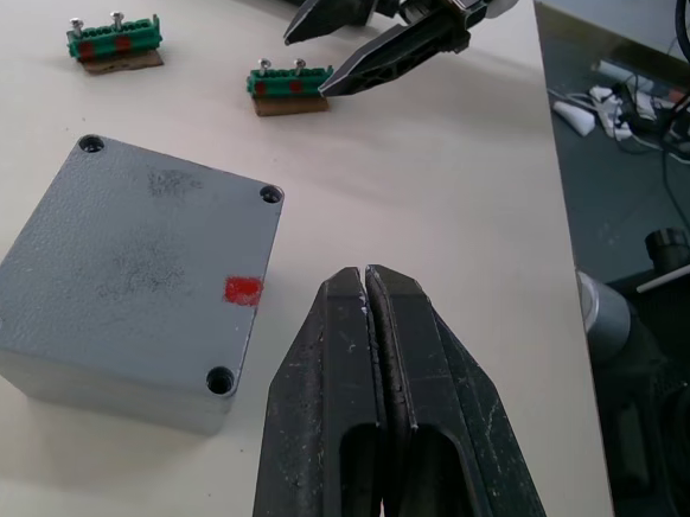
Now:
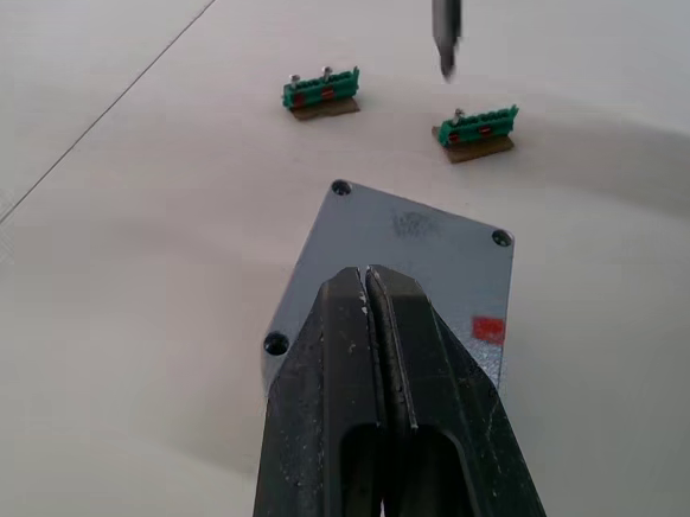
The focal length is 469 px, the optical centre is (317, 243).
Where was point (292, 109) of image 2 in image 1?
[81, 61]
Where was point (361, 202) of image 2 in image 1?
[113, 159]
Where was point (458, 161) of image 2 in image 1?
[266, 115]
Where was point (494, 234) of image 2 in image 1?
[264, 190]
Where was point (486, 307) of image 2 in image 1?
[243, 268]
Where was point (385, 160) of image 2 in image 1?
[189, 118]
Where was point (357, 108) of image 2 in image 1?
[161, 62]
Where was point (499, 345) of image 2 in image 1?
[253, 306]
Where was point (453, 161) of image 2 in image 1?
[261, 115]
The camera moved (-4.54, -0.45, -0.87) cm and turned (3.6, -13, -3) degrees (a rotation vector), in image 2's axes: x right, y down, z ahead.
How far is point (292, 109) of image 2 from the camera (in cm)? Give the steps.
In image 1: (81, 61)
Lens distortion: small
Corrected for the turn = (81, 61) rotated by (-3.6, 13, 3) degrees = (214, 99)
Parallax in x = 214 − 292 = -78 px
Pixels from centre = 214 − 317 = -103 px
Depth = (focal length × move right − pixels from centre × move ahead) ÷ parallax = (469 × (-4.54) − (-103) × (-0.87)) ÷ (-78) = (-2129.26 − 89.61) ÷ (-78) = -2218.87 ÷ (-78) = 28.4 cm
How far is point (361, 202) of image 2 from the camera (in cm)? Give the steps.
In image 1: (113, 159)
Lens distortion: small
Corrected for the turn = (113, 159) rotated by (-3.6, 13, 3) degrees = (235, 187)
Parallax in x = 235 − 361 = -126 px
Pixels from centre = 235 − 317 = -82 px
Depth = (focal length × move right − pixels from centre × move ahead) ÷ parallax = (469 × (-4.54) − (-82) × (-0.87)) ÷ (-126) = (-2129.26 − 71.34) ÷ (-126) = -2200.6 ÷ (-126) = 17.5 cm
